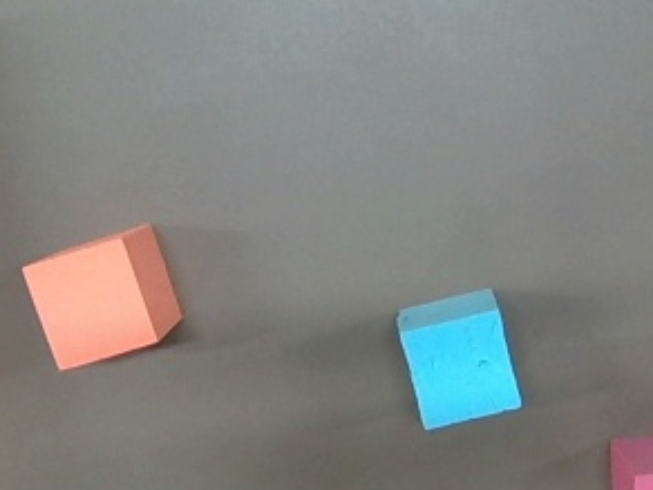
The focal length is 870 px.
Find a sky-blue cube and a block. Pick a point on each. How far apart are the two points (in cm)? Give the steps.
Sky-blue cube: at (452, 336), depth ≈ 48.4 cm
Block: at (106, 300), depth ≈ 48.0 cm
Offset across the image ≈ 19.3 cm
Depth offset = 48.4 − 48.0 = 0.4 cm
Distance = √(offset across the image² + depth offset²) = √(19.3² + 0.4²) = 19.3 cm
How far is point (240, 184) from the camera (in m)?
0.529
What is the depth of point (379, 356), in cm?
55.0
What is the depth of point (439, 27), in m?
0.511
